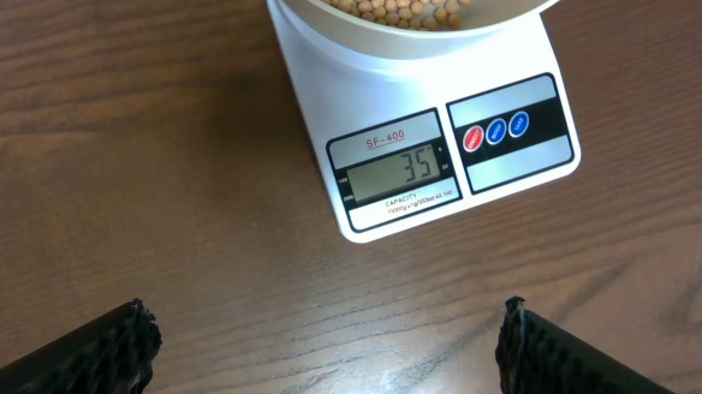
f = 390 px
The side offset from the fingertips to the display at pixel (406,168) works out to 4.4cm to the right.
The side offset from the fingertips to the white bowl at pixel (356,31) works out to 1.0cm to the right.
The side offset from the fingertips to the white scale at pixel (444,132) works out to 6.5cm to the right.
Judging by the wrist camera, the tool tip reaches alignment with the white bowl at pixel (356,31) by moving up.
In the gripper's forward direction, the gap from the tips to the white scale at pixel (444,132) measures 14.6cm.
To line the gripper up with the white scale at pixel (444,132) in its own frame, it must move 0.5cm up.
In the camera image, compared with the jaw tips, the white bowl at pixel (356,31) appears higher.
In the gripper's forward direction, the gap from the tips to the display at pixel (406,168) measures 13.6cm.
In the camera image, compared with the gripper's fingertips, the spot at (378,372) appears lower.
